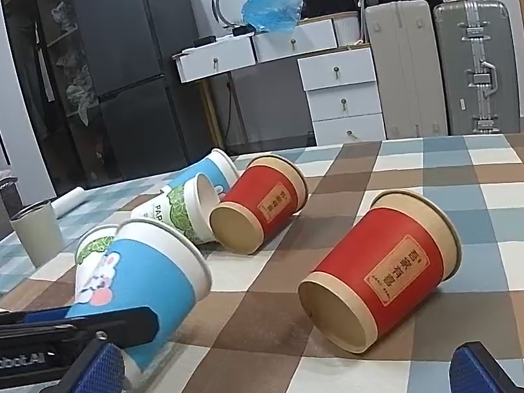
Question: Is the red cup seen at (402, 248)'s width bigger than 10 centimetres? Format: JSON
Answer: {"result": false}

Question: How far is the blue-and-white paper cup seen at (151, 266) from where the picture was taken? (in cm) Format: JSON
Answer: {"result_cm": 21.4}

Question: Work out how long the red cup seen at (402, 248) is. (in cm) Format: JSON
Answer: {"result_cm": 10.2}

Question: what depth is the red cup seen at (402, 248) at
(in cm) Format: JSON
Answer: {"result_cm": 21.3}

